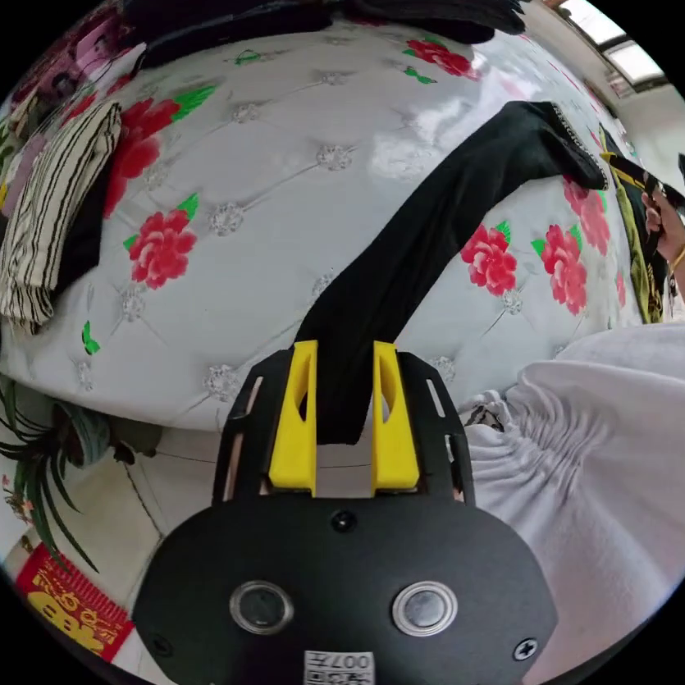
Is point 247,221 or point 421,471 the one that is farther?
point 247,221

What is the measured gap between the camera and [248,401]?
0.08 metres

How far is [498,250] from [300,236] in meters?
0.18

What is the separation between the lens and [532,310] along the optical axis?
181mm

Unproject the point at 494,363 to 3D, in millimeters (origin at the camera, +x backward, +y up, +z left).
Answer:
(-177, -19, -133)

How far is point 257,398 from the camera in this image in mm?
84

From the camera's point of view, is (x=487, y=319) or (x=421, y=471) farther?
(x=487, y=319)

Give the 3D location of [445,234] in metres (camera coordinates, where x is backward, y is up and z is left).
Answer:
(-0.164, 0.088, -0.083)

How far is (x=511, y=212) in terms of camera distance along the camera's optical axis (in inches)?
6.93

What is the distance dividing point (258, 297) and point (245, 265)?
0.03 m

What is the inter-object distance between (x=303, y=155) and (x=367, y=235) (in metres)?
0.09

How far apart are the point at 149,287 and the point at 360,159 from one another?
0.20 m

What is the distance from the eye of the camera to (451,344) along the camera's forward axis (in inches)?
6.74

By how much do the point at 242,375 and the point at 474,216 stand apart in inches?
9.28

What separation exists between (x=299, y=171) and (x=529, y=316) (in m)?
0.24

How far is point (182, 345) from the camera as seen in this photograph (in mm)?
147

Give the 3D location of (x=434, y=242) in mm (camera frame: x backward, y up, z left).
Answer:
(-162, 78, -71)

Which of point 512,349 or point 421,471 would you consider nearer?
point 421,471

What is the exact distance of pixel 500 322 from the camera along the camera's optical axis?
0.18 m

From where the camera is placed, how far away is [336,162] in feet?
0.50

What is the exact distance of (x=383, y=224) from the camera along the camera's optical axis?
161mm
